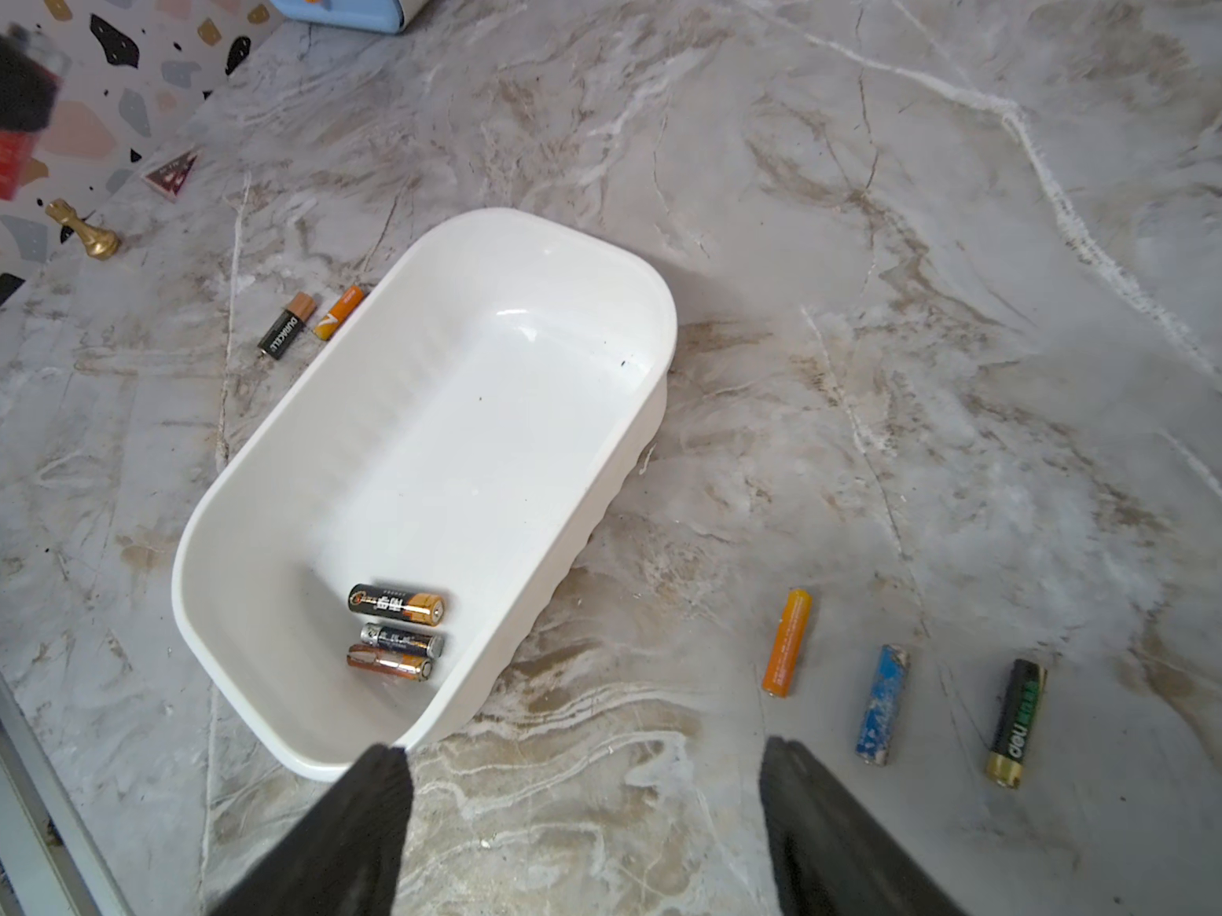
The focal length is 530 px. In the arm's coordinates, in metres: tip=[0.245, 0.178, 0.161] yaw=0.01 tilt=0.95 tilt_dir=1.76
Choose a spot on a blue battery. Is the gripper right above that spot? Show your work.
Blue battery: pixel (882, 705)
Spot straight below the gripper: (675, 762)
Error right in the picture ≈ 0.082 m
Error up in the picture ≈ 0.019 m
Picture right, in the arm's axes = (cos(yaw), sin(yaw)) = (cos(0.01), sin(0.01)) = (1.000, 0.010)
Picture up, in the arm's axes = (-sin(yaw), cos(yaw)) = (-0.010, 1.000)
Move = error right * picture right + error up * picture up = 0.082 * (1.000, 0.010) + 0.019 * (-0.010, 1.000) = (0.082, 0.020) m
New position = tip + move = (0.245, 0.178) + (0.082, 0.020) = (0.327, 0.198) m
Distance to move = sqrt(0.082^2 + 0.020^2) = 0.084 m
Lined up (within 0.02 m)? 0.084 >= 0.02, so no
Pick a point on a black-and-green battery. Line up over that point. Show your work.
Black-and-green battery: pixel (1016, 724)
Spot straight below the gripper: (675, 762)
Error right in the picture ≈ 0.126 m
Error up in the picture ≈ 0.012 m
Picture right, in the arm's axes = (cos(yaw), sin(yaw)) = (cos(0.01), sin(0.01)) = (1.000, 0.010)
Picture up, in the arm's axes = (-sin(yaw), cos(yaw)) = (-0.010, 1.000)
Move = error right * picture right + error up * picture up = 0.126 * (1.000, 0.010) + 0.012 * (-0.010, 1.000) = (0.126, 0.013) m
New position = tip + move = (0.245, 0.178) + (0.126, 0.013) = (0.371, 0.191) m
Distance to move = sqrt(0.126^2 + 0.013^2) = 0.127 m
Lined up before moving (within 0.02 m)? 0.127 >= 0.02, so no
